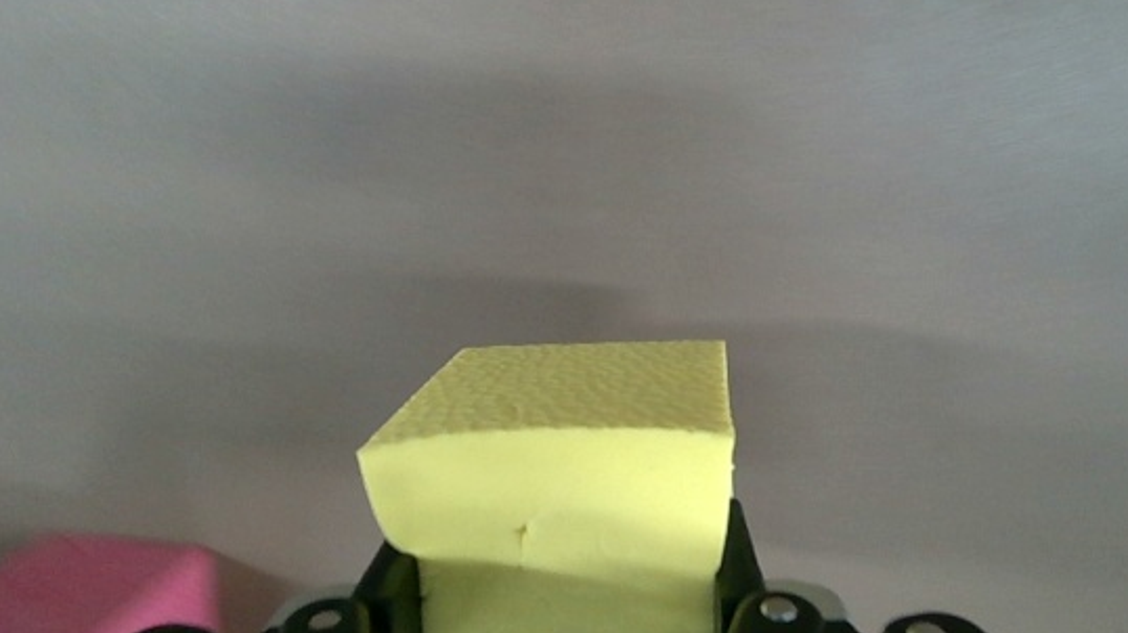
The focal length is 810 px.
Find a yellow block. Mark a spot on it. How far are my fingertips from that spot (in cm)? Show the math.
Where the fingertips would meet: pixel (572, 537), depth ≈ 16.4 cm
Yellow block: pixel (552, 481), depth ≈ 12.3 cm
Forward = object depth - fingertip depth = 12.3 - 16.4 = -4.1 cm
Right of the fingertips ≈ 0.0 cm
Down from the fingertips ≈ -2.3 cm
Distance = √(forward² + right² + down²) = √((-4.1)² + 0.0² + (-2.3)²) = 4.7 cm
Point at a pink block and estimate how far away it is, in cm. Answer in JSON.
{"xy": [63, 596], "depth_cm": 25.1}
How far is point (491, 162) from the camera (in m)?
0.238
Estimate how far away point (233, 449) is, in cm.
26.4
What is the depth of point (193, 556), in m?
0.271
